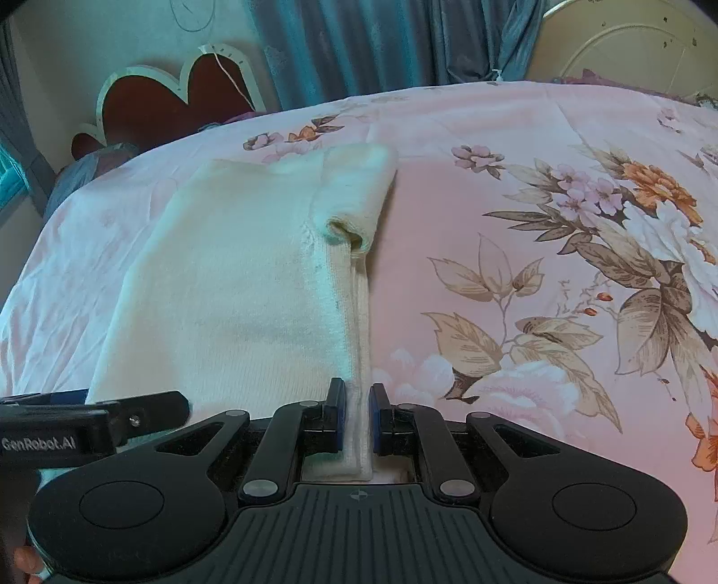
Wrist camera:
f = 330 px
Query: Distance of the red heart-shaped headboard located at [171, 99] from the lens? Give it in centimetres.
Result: 126.6 centimetres
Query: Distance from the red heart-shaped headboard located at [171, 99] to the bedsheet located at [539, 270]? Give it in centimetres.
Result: 186.4 centimetres
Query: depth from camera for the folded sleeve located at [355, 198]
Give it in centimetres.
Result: 19.7 centimetres
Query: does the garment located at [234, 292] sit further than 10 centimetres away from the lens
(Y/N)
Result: Y
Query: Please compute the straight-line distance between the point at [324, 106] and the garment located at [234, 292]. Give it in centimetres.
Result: 40.5 centimetres
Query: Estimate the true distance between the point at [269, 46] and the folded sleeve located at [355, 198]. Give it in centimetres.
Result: 147.8 centimetres
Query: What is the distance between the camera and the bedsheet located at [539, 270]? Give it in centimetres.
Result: 18.1 centimetres
